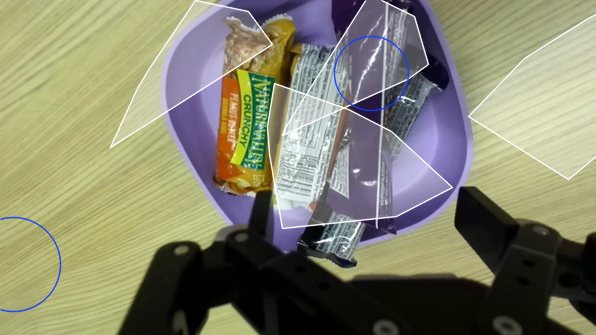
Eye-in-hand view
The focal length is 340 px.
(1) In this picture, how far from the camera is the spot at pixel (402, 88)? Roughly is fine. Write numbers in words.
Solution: twenty-one centimetres
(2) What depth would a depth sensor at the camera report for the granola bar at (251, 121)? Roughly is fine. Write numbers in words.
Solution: twenty-two centimetres
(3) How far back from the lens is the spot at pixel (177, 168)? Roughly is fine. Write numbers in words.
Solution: twenty-nine centimetres
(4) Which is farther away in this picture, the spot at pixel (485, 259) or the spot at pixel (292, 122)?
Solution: the spot at pixel (292, 122)
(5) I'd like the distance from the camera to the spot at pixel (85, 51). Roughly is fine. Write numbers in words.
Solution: twenty-six centimetres
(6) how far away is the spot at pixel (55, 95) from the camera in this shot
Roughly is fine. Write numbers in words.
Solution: twenty-eight centimetres
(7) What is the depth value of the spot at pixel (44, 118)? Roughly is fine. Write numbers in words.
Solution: twenty-nine centimetres
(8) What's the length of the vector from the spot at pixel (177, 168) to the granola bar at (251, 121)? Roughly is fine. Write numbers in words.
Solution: ten centimetres
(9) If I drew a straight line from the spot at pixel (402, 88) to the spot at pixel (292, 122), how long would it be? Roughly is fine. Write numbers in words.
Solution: seven centimetres
